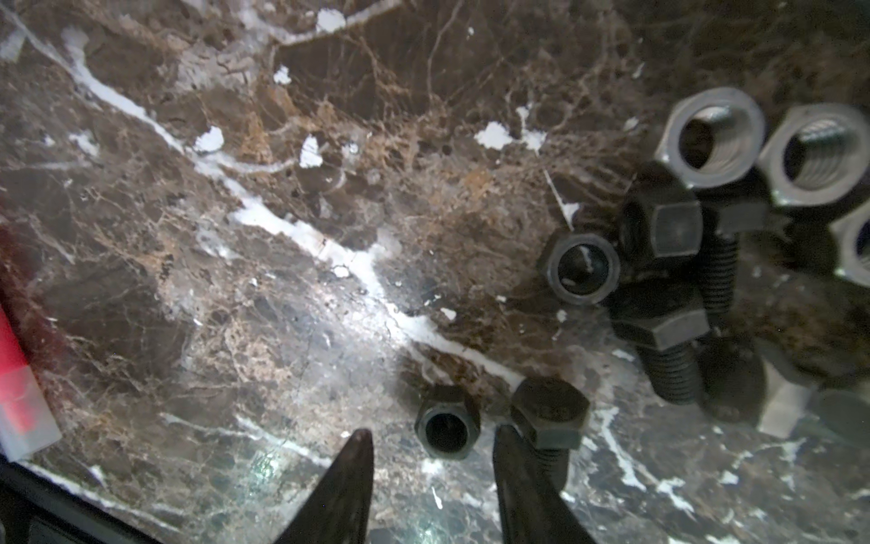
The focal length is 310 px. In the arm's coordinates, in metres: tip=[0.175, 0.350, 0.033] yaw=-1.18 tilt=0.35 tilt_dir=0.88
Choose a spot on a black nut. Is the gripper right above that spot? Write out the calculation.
Black nut: at (448, 418)
Where the gripper would land: (436, 422)
Gap right in the picture ≈ 0.003 m
Gap up in the picture ≈ -0.002 m
Picture right, in the arm's axes = (cos(yaw), sin(yaw)) = (cos(-1.18), sin(-1.18)) = (0.381, -0.925)
Picture up, in the arm's axes = (-sin(yaw), cos(yaw)) = (0.925, 0.381)
Move = gap right × picture right + gap up × picture up = 0.003 × (0.381, -0.925) + (-0.002) × (0.925, 0.381) = (-0.001, -0.004) m
New position = tip + move = (0.175, 0.350) + (-0.001, -0.004) = (0.174, 0.346) m
Length of the move = √((-0.001)² + (-0.004)²) = 0.004 m
Lined up (within 0.02 m)? 0.004 < 0.02, so yes
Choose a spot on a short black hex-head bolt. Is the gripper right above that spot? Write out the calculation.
Short black hex-head bolt: at (657, 308)
Where the gripper would land: (436, 422)
Gap right in the picture ≈ 0.061 m
Gap up in the picture ≈ 0.042 m
Picture right, in the arm's axes = (cos(yaw), sin(yaw)) = (cos(-1.18), sin(-1.18)) = (0.381, -0.925)
Picture up, in the arm's axes = (-sin(yaw), cos(yaw)) = (0.925, 0.381)
Move = gap right × picture right + gap up × picture up = 0.061 × (0.381, -0.925) + 0.042 × (0.925, 0.381) = (0.062, -0.040) m
New position = tip + move = (0.175, 0.350) + (0.062, -0.040) = (0.237, 0.310) m
Length of the move = √(0.062² + (-0.040)²) = 0.074 m
Lined up (within 0.02 m)? 0.074 ≥ 0.02, so no
